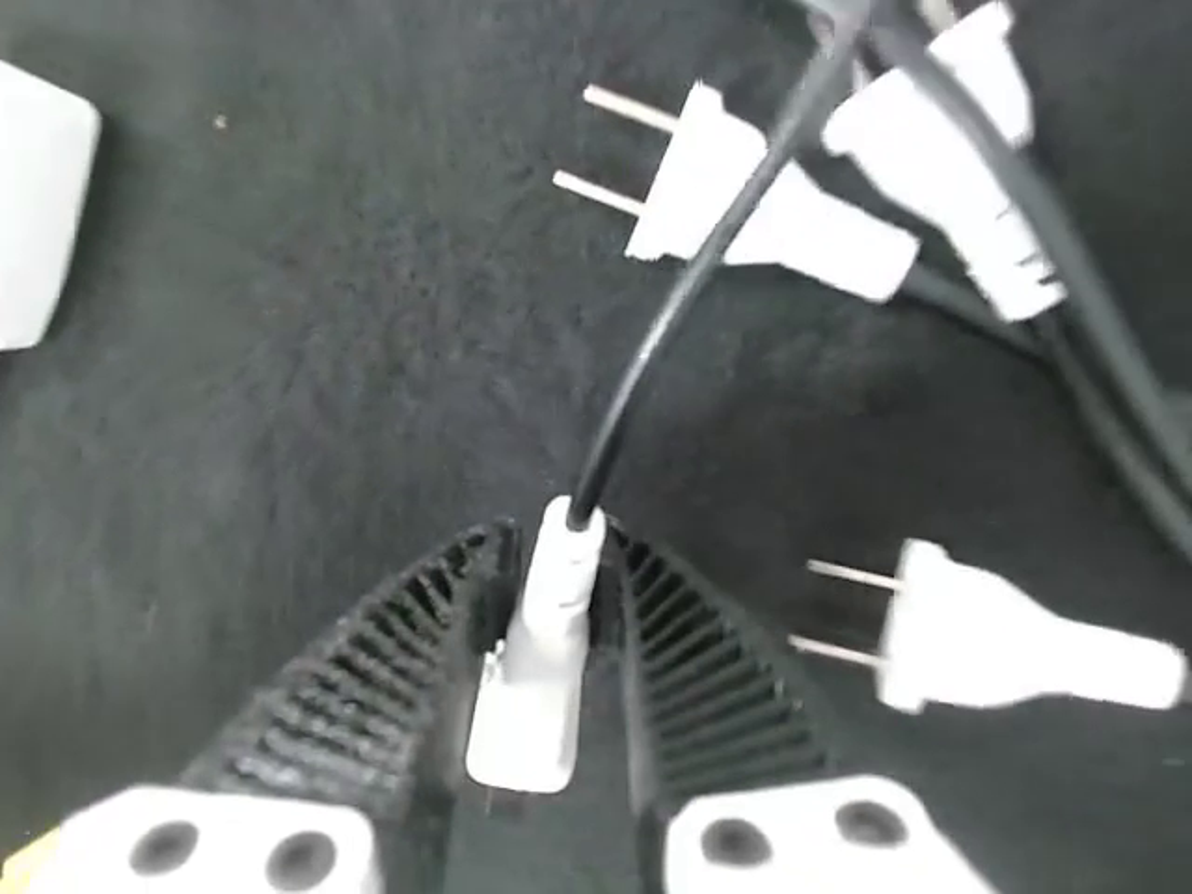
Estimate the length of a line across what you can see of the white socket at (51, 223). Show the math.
Physical span ≈ 4.2 cm
Opposite edges: (51, 84), (51, 319)
Span in the image = 319 − 84 = 235 px
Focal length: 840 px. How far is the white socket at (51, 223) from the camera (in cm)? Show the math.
Depth = focal length × physical span ÷ span in the image = 840 × 4.2 ÷ 235 = 15.0 cm
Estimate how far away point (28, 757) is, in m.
0.18
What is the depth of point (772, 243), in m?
0.12
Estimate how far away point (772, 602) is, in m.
0.13
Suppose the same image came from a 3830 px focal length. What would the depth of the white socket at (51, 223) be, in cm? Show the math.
Depth = focal length × physical span ÷ span in the image = 3830 × 4.2 ÷ 235 = 68.5 cm
